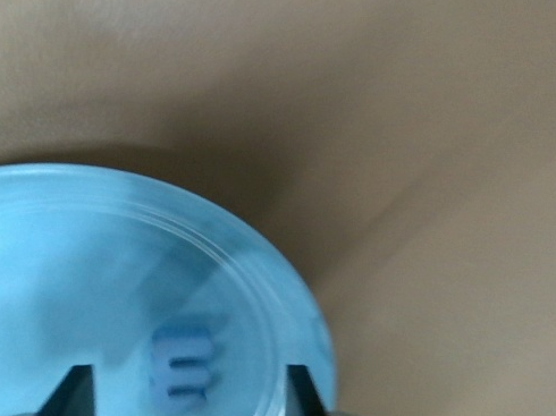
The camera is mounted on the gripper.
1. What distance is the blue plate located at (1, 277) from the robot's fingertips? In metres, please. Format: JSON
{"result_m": 0.079}
